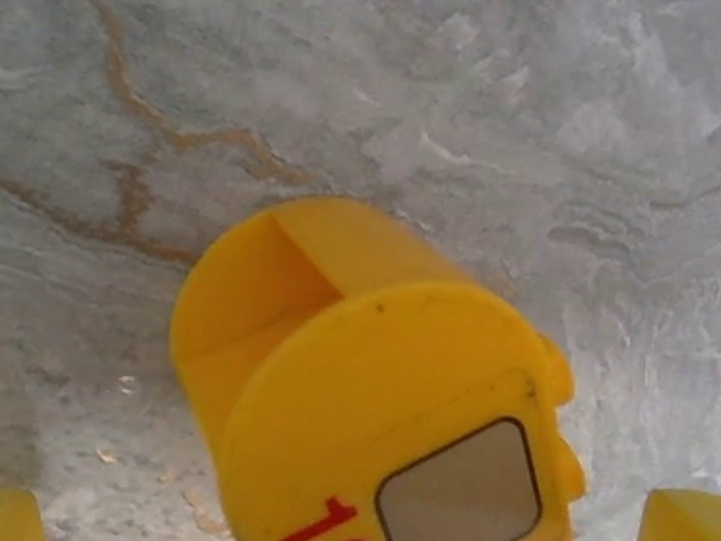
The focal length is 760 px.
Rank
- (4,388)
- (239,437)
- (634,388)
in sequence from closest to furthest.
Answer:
1. (239,437)
2. (4,388)
3. (634,388)

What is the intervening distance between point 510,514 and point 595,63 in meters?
0.064

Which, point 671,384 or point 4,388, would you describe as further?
point 671,384

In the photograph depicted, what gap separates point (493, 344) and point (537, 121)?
4.3 cm

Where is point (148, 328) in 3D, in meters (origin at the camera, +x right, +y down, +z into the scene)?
(-0.028, 0.008, 0.099)

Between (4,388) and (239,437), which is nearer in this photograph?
(239,437)

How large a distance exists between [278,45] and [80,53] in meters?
0.023

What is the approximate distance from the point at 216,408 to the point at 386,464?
22 mm

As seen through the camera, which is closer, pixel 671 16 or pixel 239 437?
pixel 239 437

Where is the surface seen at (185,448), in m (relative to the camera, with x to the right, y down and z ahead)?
(-0.025, 0.025, 0.108)

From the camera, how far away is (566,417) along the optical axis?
0.440 feet

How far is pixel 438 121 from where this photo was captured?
0.342 ft

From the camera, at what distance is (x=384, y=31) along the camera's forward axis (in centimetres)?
9.7

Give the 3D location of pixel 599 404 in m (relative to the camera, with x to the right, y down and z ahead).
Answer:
(0.042, 0.023, 0.136)

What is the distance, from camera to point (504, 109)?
0.107 meters

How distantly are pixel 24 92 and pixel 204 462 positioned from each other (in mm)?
57

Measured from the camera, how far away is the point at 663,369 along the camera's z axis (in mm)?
139

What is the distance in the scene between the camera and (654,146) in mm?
120

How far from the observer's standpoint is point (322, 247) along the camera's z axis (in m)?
0.088

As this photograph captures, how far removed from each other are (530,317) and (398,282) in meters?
0.053

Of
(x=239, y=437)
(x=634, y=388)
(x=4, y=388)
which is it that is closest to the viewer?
(x=239, y=437)

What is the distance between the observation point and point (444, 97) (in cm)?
10.3

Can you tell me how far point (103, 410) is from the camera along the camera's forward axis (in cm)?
10.1
